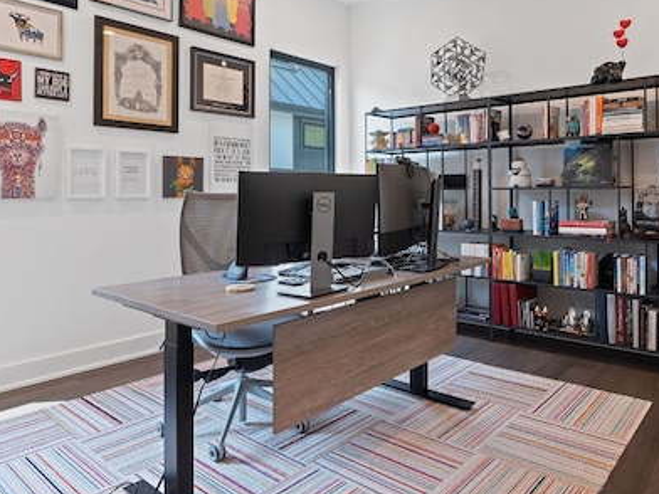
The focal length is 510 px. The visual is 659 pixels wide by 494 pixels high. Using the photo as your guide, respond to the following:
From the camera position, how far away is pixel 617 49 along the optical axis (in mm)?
3374

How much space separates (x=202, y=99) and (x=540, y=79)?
2.64 metres

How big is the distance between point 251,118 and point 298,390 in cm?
295

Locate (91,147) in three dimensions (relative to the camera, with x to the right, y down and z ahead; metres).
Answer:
(-1.51, -0.66, 3.52)

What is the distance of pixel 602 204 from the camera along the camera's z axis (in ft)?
11.5

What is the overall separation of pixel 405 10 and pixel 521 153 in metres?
1.86

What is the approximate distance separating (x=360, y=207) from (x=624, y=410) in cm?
178

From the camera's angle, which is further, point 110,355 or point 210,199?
point 110,355

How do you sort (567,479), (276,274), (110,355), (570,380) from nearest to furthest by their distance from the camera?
(567,479), (276,274), (570,380), (110,355)

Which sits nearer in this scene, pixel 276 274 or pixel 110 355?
pixel 276 274

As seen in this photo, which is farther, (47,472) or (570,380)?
(570,380)

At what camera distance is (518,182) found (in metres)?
3.72

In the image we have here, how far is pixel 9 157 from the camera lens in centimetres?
321

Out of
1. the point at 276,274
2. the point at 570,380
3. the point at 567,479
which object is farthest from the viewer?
the point at 570,380

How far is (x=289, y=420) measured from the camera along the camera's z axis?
1960 millimetres

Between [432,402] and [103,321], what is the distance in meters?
2.25

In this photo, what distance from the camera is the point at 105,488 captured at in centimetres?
219

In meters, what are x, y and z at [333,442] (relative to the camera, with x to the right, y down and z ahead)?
(0.04, 0.90, 2.45)

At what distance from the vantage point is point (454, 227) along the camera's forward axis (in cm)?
419

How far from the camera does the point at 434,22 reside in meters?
4.47

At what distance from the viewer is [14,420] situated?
286 centimetres

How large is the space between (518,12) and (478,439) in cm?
331

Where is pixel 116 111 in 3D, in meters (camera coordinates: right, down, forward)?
(-1.40, -0.92, 3.61)
